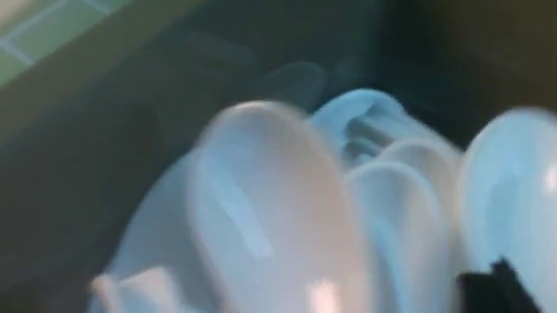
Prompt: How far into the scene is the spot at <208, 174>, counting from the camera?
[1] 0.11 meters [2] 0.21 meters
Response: 2

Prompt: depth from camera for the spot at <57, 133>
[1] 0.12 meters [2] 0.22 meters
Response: 2

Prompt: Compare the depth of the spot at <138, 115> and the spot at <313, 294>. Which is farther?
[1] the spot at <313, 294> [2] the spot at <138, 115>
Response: 2

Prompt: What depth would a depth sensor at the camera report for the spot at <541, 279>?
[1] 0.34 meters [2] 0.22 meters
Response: 2

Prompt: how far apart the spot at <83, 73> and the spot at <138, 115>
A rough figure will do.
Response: 0.02 meters.

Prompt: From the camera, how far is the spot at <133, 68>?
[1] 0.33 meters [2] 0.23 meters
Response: 2

